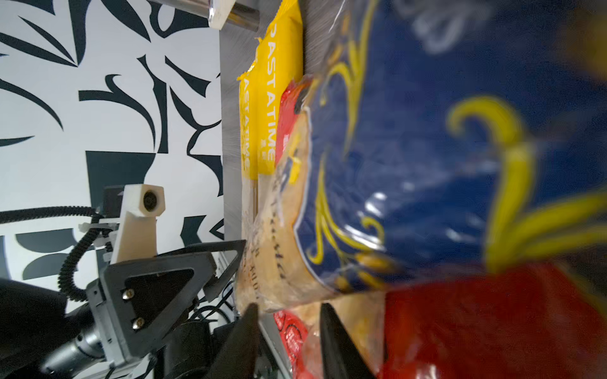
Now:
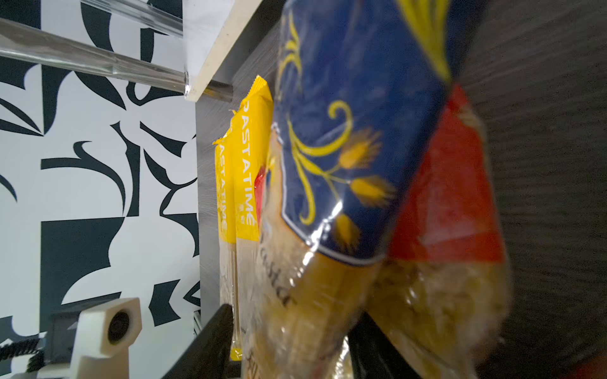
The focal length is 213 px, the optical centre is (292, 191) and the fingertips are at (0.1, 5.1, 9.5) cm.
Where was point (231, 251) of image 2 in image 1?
[253, 188]
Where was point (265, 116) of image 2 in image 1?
[293, 41]
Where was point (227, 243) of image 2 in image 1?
[249, 181]
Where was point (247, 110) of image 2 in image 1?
[274, 35]
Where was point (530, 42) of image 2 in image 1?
out of view
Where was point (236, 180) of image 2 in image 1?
[260, 116]
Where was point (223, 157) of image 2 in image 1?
[247, 92]
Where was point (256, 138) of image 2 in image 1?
[282, 66]
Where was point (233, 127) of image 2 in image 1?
[258, 57]
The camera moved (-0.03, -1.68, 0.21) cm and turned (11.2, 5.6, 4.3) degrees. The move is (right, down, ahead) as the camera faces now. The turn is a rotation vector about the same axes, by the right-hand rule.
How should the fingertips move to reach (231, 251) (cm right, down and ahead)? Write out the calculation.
Match in image 1: (253, 188)
Lens distortion: small, but non-square pixels can throw off triangulation
Estimated depth ≈ 27.8 cm
Right of the camera ≈ -7.9 cm
Down from the camera ≈ 7.3 cm
Offset = (right, down, depth) - fingertips = (-7.9, 7.3, 27.8) - (0.1, 5.1, 9.5) = (-8.0, 2.2, 18.3) cm
Would closing now pinch that exact spot? no
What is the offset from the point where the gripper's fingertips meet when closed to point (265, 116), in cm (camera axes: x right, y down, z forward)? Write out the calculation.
Match in image 1: (293, 41)
Lens distortion: small, but non-square pixels can throw off triangulation
Estimated depth ≈ 21.5 cm
Right of the camera ≈ -2.7 cm
Down from the camera ≈ -7.1 cm
Offset = (right, down, depth) - fingertips = (-2.7, -7.1, 21.5) - (0.1, 5.1, 9.5) = (-2.8, -12.2, 12.0) cm
Would closing now pinch that exact spot? no
